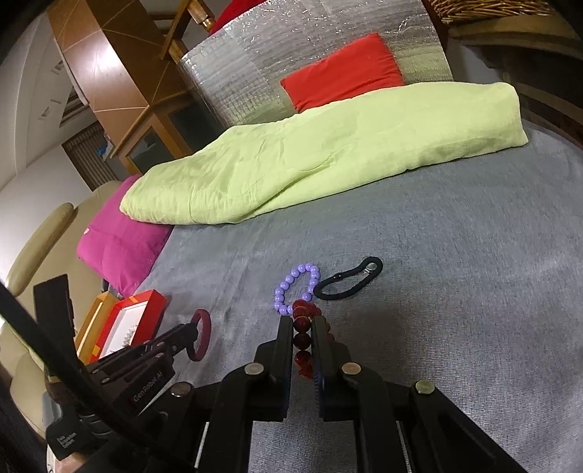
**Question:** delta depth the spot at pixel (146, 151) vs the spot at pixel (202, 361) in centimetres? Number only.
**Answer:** 69.4

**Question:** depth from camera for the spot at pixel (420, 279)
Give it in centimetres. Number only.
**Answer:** 18.3

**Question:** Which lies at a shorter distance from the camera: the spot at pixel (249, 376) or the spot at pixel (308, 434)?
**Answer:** spot at pixel (249, 376)

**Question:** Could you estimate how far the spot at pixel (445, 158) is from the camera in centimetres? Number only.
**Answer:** 27.7

